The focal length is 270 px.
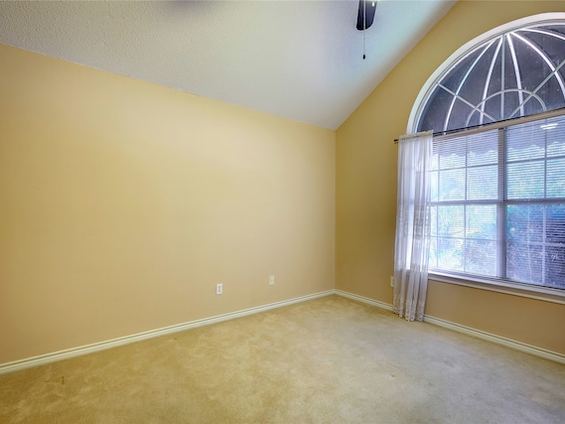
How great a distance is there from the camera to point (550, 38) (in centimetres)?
248

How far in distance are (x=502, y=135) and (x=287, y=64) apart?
2.22 metres

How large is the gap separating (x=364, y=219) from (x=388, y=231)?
0.38 metres

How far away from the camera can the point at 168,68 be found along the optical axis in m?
2.53

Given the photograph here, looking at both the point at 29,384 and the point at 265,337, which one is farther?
the point at 265,337

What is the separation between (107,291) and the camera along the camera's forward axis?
95.4 inches

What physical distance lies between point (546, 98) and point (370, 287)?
259cm

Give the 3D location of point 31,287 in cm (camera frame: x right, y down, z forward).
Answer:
(-195, 59, 213)

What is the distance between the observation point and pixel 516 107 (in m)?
2.62

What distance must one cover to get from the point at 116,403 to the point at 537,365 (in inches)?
121

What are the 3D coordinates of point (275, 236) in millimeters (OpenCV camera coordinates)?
(-91, 317, 3515)

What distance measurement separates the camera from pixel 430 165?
9.76 feet

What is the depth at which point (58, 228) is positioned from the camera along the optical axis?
222cm

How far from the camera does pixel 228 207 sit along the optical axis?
10.2 feet

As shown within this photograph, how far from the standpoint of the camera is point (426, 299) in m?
3.06

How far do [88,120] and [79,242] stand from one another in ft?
3.41

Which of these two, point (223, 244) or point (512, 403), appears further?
point (223, 244)

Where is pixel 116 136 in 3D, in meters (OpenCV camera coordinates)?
(-1.48, -0.67, 2.45)

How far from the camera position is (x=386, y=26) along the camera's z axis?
9.04ft

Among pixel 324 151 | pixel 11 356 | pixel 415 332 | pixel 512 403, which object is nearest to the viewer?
pixel 512 403

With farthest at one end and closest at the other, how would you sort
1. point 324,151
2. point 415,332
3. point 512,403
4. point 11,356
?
1. point 324,151
2. point 415,332
3. point 11,356
4. point 512,403

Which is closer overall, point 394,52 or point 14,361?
point 14,361

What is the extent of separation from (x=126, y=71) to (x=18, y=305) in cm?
210
